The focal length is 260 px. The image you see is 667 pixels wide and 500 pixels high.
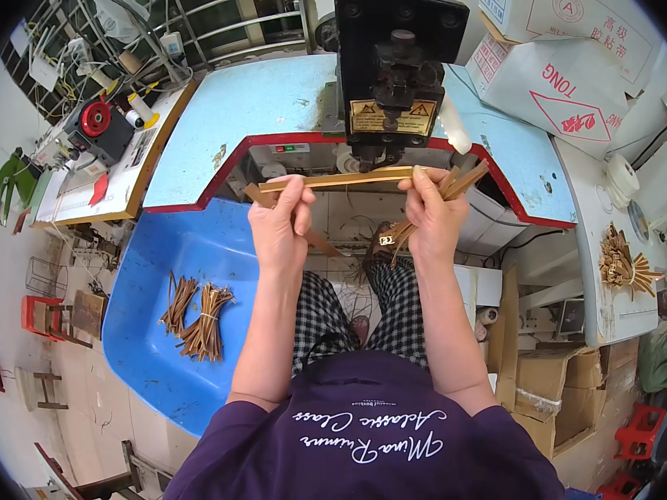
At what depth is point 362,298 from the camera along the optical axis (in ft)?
3.540

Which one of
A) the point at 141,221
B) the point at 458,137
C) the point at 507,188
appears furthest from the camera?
the point at 141,221

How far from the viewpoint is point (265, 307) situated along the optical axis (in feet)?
0.958

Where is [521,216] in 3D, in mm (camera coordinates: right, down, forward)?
(369, -69, 399)

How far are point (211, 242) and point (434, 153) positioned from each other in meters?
1.068

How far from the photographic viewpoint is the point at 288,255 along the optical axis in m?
0.275

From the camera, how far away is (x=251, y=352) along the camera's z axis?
0.304 metres

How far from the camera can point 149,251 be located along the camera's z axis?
2.099 feet

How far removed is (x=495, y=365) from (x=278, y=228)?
903mm

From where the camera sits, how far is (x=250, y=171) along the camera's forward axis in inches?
34.39

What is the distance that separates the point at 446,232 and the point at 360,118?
14.8 cm

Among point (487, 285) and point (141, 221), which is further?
point (487, 285)

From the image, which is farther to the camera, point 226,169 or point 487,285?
point 487,285

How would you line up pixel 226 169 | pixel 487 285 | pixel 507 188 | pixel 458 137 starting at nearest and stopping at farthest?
pixel 458 137
pixel 507 188
pixel 226 169
pixel 487 285

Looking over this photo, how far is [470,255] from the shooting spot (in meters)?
1.067

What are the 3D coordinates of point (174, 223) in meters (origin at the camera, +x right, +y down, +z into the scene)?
(-0.511, -0.087, 0.704)

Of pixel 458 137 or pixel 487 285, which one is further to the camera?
pixel 487 285

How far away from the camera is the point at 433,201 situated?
24.9 centimetres

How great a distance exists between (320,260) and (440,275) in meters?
0.926

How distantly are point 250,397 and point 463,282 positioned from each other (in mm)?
742

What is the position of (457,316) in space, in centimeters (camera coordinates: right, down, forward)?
(15.0, 8.0, 27.5)

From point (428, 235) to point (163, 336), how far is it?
810 mm

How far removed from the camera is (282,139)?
514 millimetres
